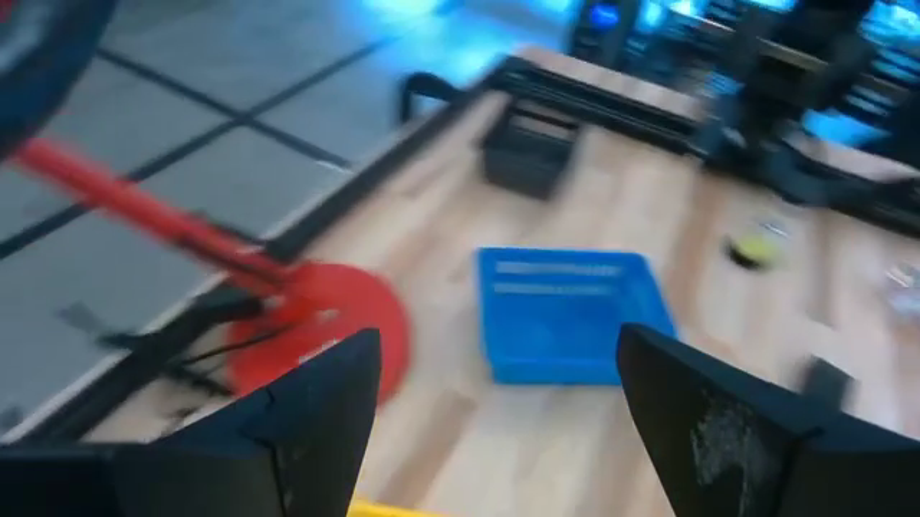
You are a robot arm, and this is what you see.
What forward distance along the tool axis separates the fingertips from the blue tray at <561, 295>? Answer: Around 30.1 cm.
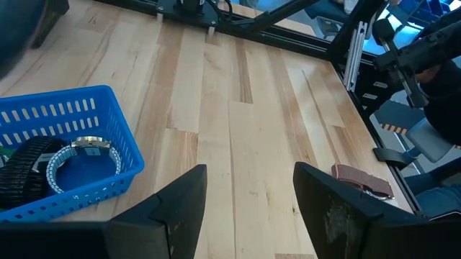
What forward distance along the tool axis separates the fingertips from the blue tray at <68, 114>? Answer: Around 13.3 cm.
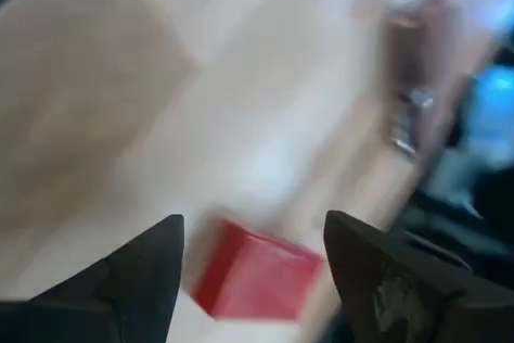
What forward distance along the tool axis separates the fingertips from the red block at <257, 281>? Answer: Around 1.8 cm.
